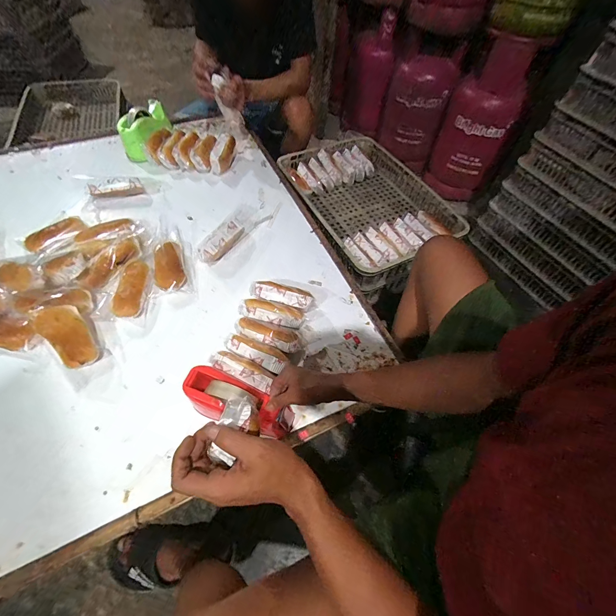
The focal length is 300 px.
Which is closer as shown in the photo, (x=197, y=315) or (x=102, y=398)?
(x=102, y=398)

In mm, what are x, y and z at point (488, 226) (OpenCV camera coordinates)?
(748, -336, 1230)

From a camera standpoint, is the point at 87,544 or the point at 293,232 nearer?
the point at 87,544

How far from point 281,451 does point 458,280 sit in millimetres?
498

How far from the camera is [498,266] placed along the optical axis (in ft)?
4.05

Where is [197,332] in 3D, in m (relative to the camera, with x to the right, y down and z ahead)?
(-0.253, 0.056, 0.693)

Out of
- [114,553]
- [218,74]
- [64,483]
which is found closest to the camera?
[64,483]

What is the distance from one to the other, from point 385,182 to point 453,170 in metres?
0.42

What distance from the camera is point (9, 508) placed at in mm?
514

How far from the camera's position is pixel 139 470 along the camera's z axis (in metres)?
0.55

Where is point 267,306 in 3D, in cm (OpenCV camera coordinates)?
(-8.8, -0.3, 66.2)

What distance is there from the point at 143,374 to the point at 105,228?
42.0 cm

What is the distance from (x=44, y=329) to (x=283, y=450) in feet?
1.92

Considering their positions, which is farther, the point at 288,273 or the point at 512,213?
the point at 512,213

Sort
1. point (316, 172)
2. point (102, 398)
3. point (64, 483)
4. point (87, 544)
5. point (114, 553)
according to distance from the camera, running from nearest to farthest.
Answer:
1. point (87, 544)
2. point (64, 483)
3. point (102, 398)
4. point (114, 553)
5. point (316, 172)

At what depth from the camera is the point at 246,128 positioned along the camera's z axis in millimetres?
1146

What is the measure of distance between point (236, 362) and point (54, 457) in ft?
1.21

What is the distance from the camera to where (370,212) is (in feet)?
3.60

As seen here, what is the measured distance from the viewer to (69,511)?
1.682 feet

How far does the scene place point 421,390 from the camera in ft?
1.52

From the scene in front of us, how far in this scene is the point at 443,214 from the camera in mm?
1024

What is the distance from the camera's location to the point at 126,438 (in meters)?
0.58

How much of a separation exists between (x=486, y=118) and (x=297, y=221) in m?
1.11
